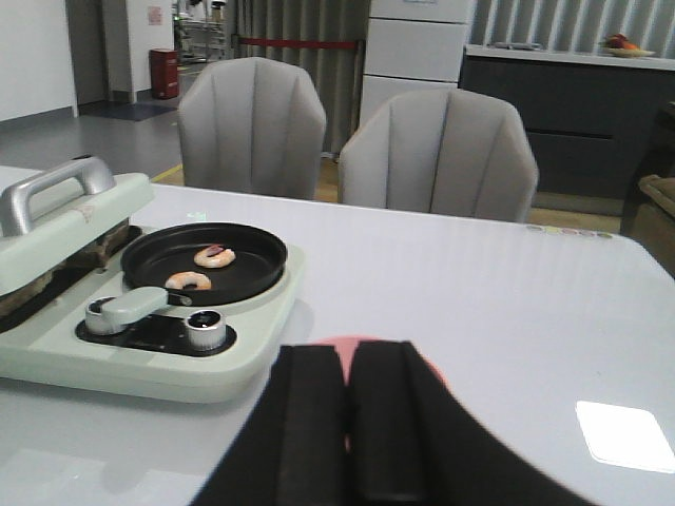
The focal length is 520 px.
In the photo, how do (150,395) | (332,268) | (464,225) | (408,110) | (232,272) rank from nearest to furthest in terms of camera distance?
(150,395) < (232,272) < (332,268) < (464,225) < (408,110)

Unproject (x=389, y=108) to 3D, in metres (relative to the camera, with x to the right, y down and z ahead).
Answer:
(0.142, -0.343, 1.340)

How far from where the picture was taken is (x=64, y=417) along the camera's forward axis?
42.0cm

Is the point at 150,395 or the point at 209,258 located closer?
the point at 150,395

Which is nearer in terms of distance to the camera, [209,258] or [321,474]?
[321,474]

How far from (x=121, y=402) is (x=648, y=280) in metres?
0.675

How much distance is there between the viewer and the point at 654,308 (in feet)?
2.121

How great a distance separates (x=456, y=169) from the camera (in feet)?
4.361

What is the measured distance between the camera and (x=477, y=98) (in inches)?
52.24

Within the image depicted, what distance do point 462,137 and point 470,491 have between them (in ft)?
4.346

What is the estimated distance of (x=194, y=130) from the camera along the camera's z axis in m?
1.718

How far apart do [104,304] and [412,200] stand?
1.062 meters

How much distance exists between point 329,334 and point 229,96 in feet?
4.629

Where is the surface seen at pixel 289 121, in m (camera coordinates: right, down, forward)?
(-0.155, -0.409, 1.782)

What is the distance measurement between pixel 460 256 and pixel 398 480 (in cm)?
70.2

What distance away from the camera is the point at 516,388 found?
0.485m

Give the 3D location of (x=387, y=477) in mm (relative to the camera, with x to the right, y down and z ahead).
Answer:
(8, 34, 75)

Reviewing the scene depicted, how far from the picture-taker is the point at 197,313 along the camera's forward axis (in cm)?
42.6

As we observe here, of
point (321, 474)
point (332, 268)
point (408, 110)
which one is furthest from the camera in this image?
point (408, 110)

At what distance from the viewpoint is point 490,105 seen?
1.302 m

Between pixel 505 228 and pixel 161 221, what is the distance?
0.559 meters

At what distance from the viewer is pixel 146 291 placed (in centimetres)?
42.7

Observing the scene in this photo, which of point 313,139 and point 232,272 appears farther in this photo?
point 313,139
